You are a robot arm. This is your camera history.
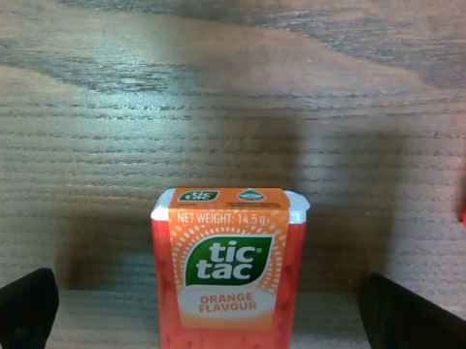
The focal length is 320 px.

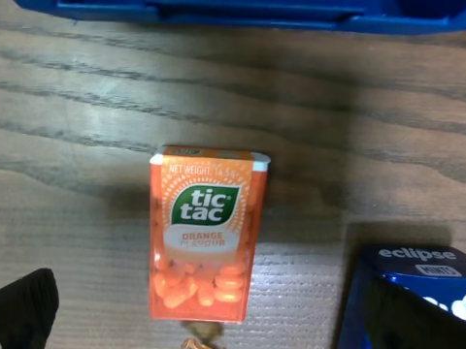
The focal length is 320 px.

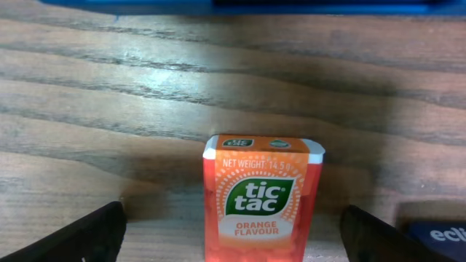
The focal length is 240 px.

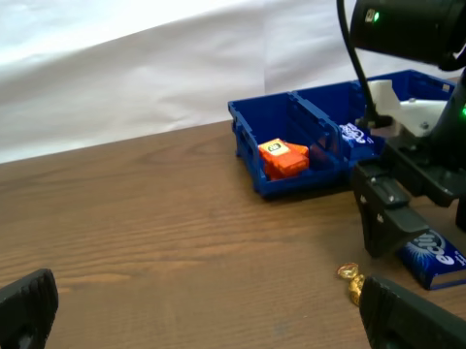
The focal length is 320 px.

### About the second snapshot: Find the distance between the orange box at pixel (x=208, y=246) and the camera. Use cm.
11.1 cm

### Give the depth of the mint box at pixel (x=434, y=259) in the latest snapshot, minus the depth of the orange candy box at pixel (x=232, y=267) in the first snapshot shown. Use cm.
18.6 cm

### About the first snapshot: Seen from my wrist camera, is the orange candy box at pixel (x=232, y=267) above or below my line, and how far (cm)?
1.9 cm up

